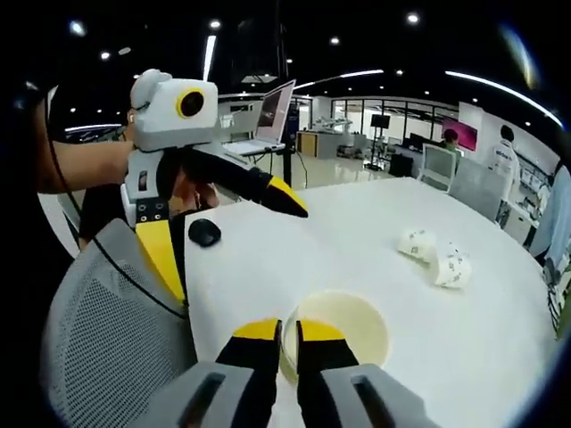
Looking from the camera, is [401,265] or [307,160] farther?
[307,160]

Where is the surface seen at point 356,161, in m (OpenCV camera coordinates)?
(1.939, -1.934, 4.762)

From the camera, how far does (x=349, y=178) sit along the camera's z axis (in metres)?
3.303

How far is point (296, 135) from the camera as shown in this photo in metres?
4.990

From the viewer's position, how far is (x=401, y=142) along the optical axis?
3.701 meters

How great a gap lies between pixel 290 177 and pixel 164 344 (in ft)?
2.525

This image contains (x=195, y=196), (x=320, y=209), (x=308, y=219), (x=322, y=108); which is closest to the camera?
(x=195, y=196)

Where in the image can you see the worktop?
(500, 356)

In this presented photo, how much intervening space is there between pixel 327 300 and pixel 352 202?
0.499 meters

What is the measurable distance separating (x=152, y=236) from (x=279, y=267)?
265mm

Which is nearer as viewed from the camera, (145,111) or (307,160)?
(145,111)

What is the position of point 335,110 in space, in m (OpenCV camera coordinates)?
(1.601, -3.968, 5.098)

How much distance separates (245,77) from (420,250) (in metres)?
5.701

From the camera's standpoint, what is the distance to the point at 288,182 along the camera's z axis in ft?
2.685

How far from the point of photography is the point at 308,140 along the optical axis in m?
4.698

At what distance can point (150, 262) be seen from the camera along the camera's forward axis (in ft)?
0.254

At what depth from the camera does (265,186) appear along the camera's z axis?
6.85 inches

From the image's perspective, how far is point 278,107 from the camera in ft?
1.897
